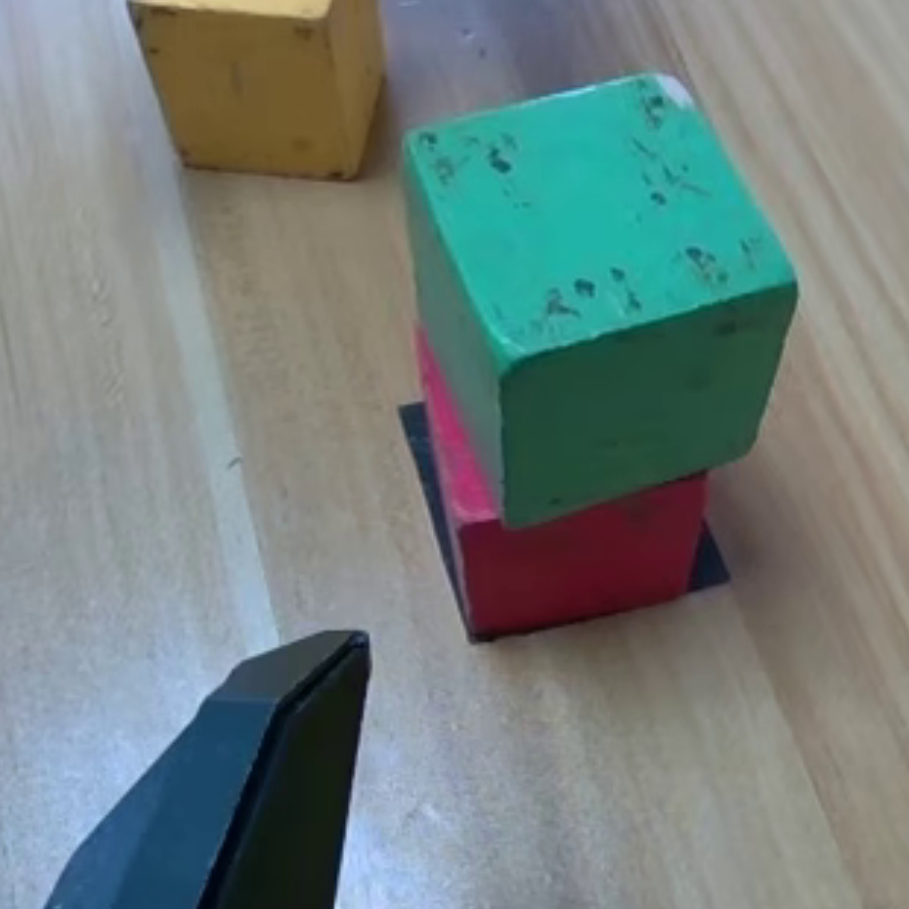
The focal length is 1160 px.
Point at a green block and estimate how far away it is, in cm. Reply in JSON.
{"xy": [605, 285], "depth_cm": 14.3}
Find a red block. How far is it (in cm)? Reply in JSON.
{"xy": [620, 555], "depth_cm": 19.0}
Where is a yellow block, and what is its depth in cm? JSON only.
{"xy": [253, 7], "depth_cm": 21.9}
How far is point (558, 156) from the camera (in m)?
0.152
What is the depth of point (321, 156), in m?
0.246
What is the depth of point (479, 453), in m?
0.171
